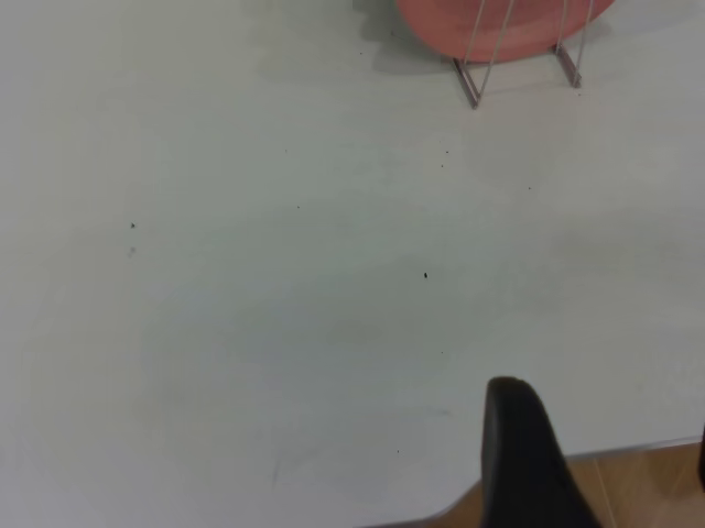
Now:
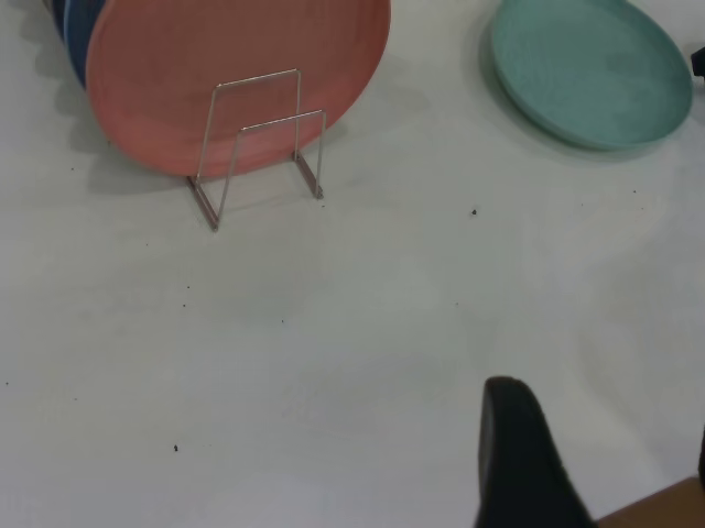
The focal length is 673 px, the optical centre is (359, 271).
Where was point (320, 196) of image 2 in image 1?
[577, 85]
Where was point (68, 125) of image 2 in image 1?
[361, 20]
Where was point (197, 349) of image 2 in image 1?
[450, 202]
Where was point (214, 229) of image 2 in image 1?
[474, 107]
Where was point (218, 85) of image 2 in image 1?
out of view
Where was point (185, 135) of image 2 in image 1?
[459, 20]
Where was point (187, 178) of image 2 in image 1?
[455, 63]
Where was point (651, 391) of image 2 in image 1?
out of view
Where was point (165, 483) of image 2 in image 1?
[415, 302]
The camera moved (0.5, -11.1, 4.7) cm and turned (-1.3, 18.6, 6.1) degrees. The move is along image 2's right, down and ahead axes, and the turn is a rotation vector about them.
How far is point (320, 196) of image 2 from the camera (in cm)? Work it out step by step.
In image 1: (577, 85)
Lens distortion: small
Corrected for the turn = (577, 85) rotated by (1.3, -18.6, -6.1) degrees = (332, 67)
Parallax in y = 67 - 196 = -129 px
Pixels from centre = 67 - 271 = -204 px
Depth = (focal length * move down - pixels from centre * move ahead) / parallax = (673 * (-11.1) - (-204) * 4.7) / (-129) = (-7470.3 - (-958.8)) / (-129) = -6511.5 / (-129) = 50.5 cm
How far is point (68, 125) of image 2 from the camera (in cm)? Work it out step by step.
In image 1: (361, 20)
Lens distortion: small
Corrected for the turn = (361, 20) rotated by (1.3, -18.6, -6.1) degrees = (104, 0)
Parallax in y = 0 - 125 = -125 px
Pixels from centre = 0 - 271 = -271 px
Depth = (focal length * move down - pixels from centre * move ahead) / parallax = (673 * (-11.1) - (-271) * 4.7) / (-125) = (-7470.3 - (-1273.7)) / (-125) = -6196.6 / (-125) = 49.6 cm
